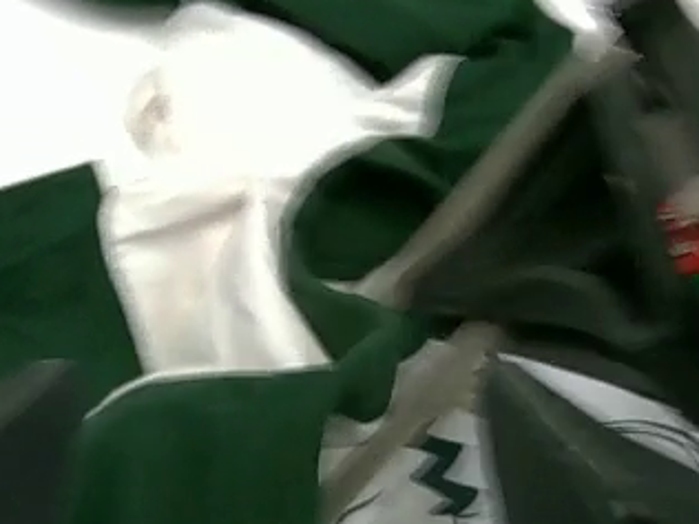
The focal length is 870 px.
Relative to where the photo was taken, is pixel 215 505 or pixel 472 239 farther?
pixel 472 239

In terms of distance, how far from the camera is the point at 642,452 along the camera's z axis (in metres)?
0.102

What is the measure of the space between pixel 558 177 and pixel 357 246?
101mm

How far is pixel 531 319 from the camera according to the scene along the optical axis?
0.198 metres

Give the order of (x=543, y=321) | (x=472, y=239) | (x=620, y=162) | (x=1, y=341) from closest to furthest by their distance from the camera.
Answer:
1. (x=620, y=162)
2. (x=543, y=321)
3. (x=472, y=239)
4. (x=1, y=341)

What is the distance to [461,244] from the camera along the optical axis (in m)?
0.240

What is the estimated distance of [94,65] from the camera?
0.380 meters

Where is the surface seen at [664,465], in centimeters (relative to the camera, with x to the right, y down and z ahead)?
(3.5, 2.3, 9.8)

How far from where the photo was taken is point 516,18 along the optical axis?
0.333m

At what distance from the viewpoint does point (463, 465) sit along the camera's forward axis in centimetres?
32.0

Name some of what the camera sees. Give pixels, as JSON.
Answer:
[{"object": "hanger", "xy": [467, 219]}]

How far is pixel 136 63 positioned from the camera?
38.3 cm

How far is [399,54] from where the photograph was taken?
0.331m

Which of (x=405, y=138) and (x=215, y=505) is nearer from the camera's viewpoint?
(x=215, y=505)

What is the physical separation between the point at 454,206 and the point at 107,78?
0.662 ft

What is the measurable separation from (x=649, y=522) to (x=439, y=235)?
0.173 meters

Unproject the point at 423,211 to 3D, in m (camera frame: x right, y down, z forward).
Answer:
(0.026, -0.018, 0.312)

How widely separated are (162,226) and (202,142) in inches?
1.37
